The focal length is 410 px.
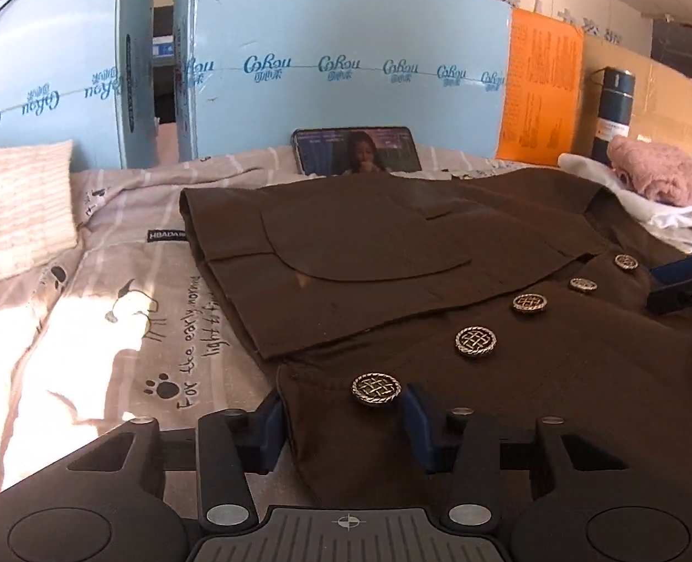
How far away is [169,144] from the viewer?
2.100 ft

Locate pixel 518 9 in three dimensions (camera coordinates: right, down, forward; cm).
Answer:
(29.7, -47.5, 56.0)

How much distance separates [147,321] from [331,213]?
164mm

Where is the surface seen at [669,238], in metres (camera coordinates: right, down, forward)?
(0.392, -0.055, 0.388)

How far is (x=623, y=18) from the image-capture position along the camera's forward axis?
394.7cm

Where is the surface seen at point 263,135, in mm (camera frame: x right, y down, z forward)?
(-94, -166, 446)

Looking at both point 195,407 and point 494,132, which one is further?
point 494,132

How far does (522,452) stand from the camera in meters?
0.087

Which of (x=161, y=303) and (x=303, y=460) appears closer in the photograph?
(x=303, y=460)

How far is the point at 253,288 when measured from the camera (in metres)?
0.235

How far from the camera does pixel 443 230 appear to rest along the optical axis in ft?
1.014

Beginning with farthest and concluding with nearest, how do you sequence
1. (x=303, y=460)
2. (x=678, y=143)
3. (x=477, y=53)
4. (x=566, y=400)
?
(x=678, y=143) → (x=477, y=53) → (x=566, y=400) → (x=303, y=460)

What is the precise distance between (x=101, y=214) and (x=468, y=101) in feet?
1.662

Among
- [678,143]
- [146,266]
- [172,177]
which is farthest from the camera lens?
[678,143]

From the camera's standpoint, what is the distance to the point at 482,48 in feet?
1.720

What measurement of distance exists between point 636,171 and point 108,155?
662 millimetres

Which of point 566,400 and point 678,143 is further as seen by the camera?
point 678,143

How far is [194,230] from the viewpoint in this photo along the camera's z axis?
0.284 meters

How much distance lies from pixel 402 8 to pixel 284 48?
0.559 ft

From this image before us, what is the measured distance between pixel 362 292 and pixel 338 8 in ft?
1.218

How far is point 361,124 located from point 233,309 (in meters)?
0.357

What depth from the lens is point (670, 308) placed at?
0.217 m

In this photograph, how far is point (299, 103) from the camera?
448mm
